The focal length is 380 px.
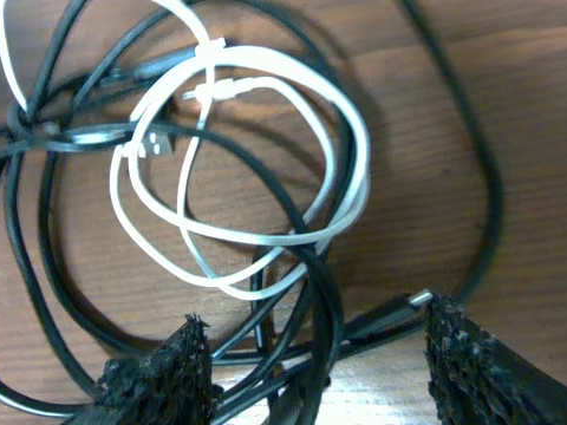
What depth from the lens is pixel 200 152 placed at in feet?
0.574

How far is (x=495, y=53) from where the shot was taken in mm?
151

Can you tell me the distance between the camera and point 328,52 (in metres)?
0.168

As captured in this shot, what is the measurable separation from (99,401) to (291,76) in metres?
0.132

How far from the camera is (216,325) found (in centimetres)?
15.9

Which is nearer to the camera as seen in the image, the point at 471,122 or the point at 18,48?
the point at 471,122

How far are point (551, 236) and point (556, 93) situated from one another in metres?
0.057

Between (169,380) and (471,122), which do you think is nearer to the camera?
(169,380)

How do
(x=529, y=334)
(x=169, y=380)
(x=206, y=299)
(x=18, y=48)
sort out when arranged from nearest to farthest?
(x=169, y=380), (x=529, y=334), (x=206, y=299), (x=18, y=48)

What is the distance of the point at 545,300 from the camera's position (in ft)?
0.431

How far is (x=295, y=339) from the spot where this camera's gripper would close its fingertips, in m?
0.056

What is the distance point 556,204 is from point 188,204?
148 millimetres

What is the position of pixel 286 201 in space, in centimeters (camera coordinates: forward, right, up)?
(15.3, 0.1, 0.4)

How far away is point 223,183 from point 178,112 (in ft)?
0.139

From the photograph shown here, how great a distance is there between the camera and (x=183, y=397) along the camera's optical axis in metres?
0.084

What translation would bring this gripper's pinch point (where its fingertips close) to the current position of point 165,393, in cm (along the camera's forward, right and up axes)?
(-1.9, -2.8, -0.1)

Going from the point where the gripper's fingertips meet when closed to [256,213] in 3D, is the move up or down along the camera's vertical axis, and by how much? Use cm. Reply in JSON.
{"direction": "up", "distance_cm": 3.4}

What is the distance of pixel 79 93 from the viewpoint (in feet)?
0.621

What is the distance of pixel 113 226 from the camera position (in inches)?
7.04

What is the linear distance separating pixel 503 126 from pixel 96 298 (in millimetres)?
187

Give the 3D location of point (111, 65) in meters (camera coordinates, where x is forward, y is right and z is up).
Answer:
(0.191, -0.084, 0.072)

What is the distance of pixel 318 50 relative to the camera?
0.545ft

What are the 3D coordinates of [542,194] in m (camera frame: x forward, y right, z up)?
(0.137, 0.097, 0.007)

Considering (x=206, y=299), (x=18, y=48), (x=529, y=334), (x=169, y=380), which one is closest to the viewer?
(x=169, y=380)

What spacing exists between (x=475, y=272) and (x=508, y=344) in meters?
0.027

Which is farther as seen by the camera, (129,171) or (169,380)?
(129,171)

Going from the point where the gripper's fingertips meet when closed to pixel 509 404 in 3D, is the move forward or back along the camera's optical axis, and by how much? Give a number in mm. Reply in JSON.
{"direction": "back", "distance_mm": 37}
